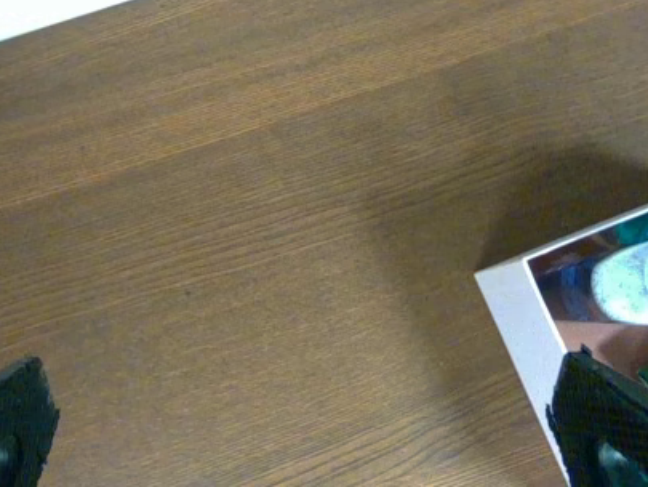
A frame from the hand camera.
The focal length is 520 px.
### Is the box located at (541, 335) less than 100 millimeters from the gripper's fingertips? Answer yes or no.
No

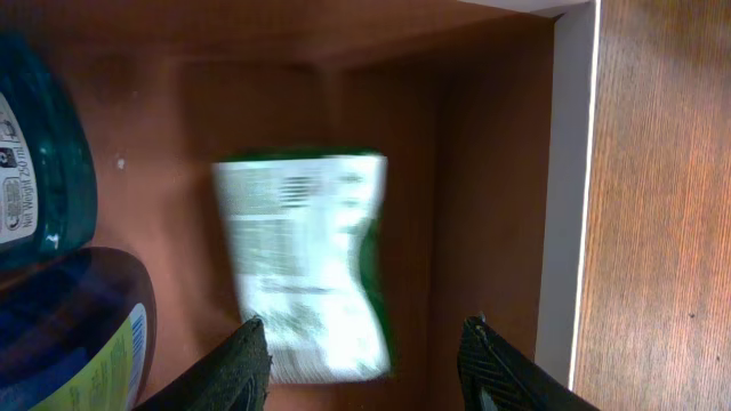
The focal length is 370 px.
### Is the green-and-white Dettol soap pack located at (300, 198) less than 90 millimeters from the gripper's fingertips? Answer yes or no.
Yes

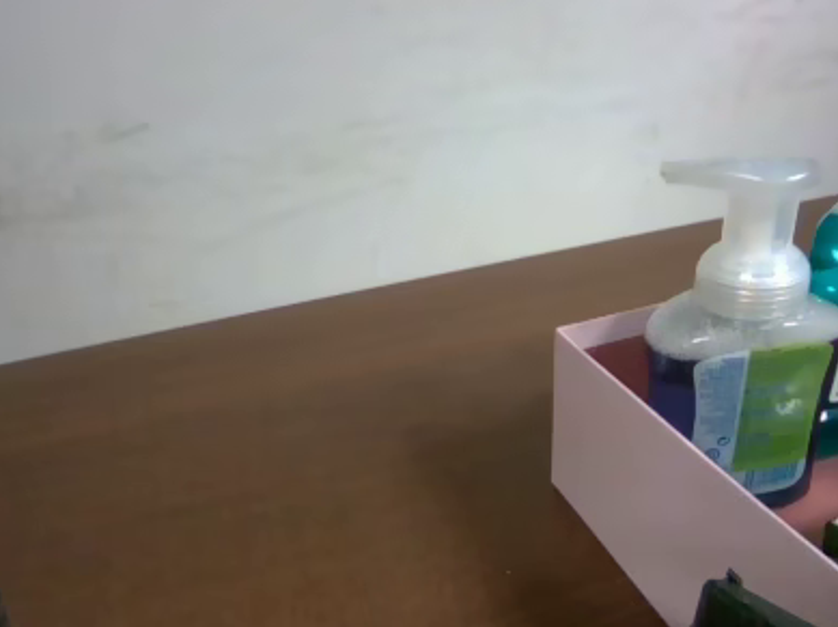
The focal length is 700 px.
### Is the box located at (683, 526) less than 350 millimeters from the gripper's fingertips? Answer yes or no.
Yes

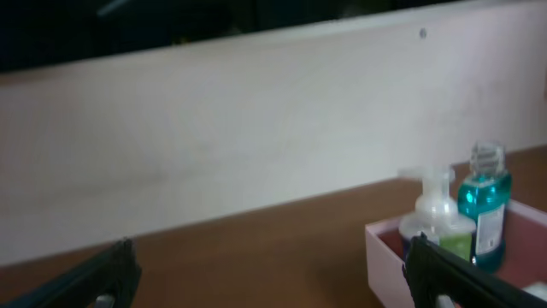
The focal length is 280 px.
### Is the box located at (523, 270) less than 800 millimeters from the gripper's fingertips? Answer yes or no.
Yes

